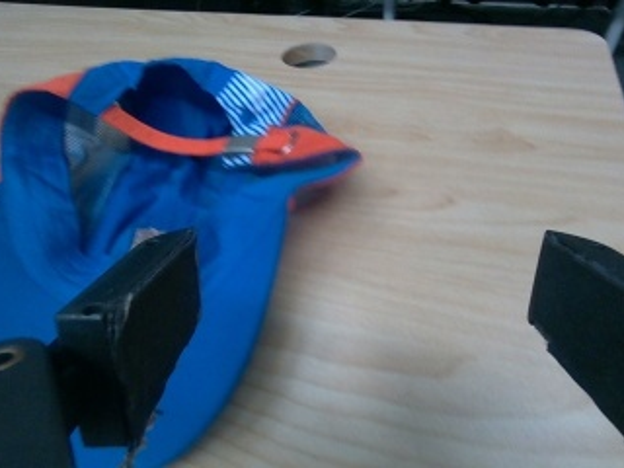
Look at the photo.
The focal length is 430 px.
Checking: how far is the spot at pixel (155, 359) from my camera right now, in centimetres?

7.6 cm

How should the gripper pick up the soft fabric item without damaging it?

Pinch a fold or edge of the fabric gently and lift it slowly.

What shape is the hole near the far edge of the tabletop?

Round

Could you check which is nearer to the camera, the spot at pixel (429, 369) or the cap @ (104, 205)?

The spot at pixel (429, 369)

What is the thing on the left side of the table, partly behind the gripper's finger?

A blue and orange cap

